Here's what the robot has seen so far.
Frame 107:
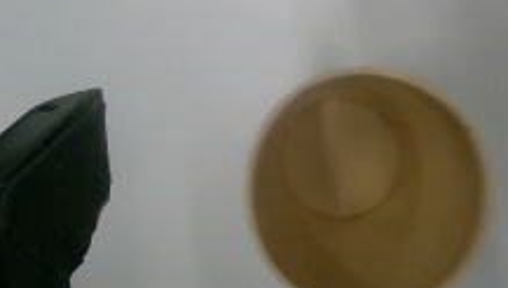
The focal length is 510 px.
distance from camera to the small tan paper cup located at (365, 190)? Roughly 0.230 m
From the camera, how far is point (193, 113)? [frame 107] Roughly 0.236 m
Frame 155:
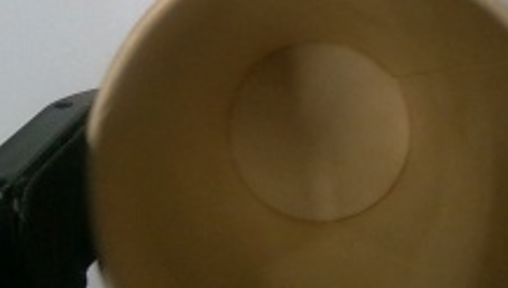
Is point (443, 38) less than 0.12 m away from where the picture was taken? Yes
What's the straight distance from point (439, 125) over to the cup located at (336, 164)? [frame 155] Roughly 0.036 m
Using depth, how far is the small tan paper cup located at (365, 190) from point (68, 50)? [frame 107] Roughly 0.151 m
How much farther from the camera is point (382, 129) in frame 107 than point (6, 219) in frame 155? 0.162 m
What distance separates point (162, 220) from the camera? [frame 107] Roughly 0.243 m
